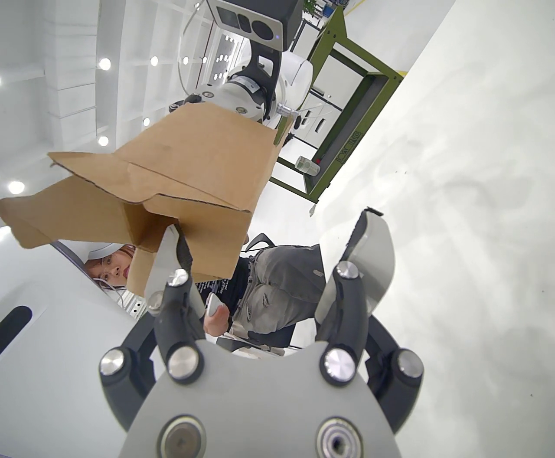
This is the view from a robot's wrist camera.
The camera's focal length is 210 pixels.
### I need the actual distance from pixel x=408, y=35 to pixel x=357, y=205, not the on-screen one. (in inches)
94.1 in

### For my depth test, please say which of pixel x=346, y=211 and pixel x=262, y=326 is the farther object.
Pixel x=262, y=326

### Quick one: depth of pixel x=408, y=35 (inches)?
67.5 in

### i need the depth for pixel x=357, y=205
(in inches)
17.3 in

### How far does the camera sit from pixel x=399, y=305 (inches)?
10.4 in

### What is the distance between the camera and pixel x=96, y=393 (inches)?
10.0 in

### From where this photo was taken, how far away is pixel x=288, y=223 (inches)?
114.3 in

### Please determine how far apart pixel x=262, y=326 and pixel x=346, y=211 are. (in inches)
23.2 in

